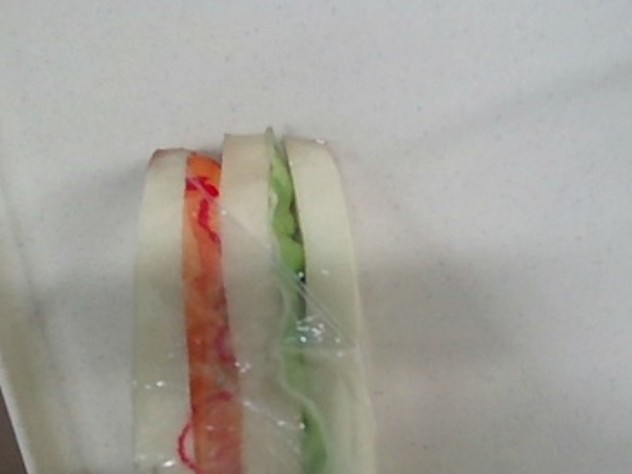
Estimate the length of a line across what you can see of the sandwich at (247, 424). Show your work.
Actual size ≈ 4.8 cm
Endpoints: (132, 424), (374, 424)
Apparent size = 374 − 132 = 242 px
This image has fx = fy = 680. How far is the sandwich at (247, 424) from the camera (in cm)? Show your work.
Depth = focal length × actual size ÷ apparent size = 680 × 4.8 ÷ 242 = 13.5 cm
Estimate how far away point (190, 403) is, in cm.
13.4
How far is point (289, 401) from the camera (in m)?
0.132
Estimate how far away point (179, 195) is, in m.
0.160
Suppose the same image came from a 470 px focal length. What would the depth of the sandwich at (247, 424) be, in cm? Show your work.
Depth = focal length × actual size ÷ apparent size = 470 × 4.8 ÷ 242 = 9.3 cm
